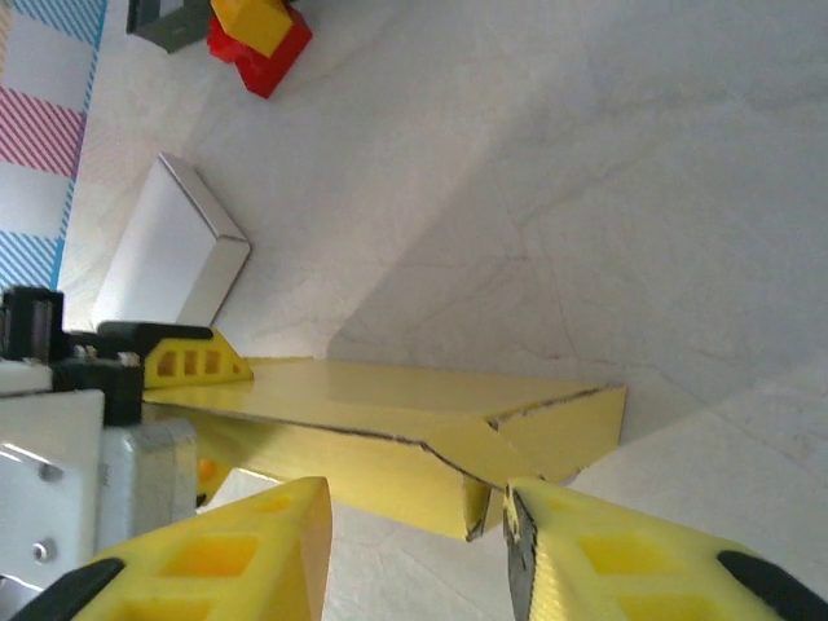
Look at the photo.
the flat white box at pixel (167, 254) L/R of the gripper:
Left
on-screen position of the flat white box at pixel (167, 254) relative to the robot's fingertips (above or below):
Above
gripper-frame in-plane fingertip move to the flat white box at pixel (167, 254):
Left by 20.7 cm and down by 7.3 cm
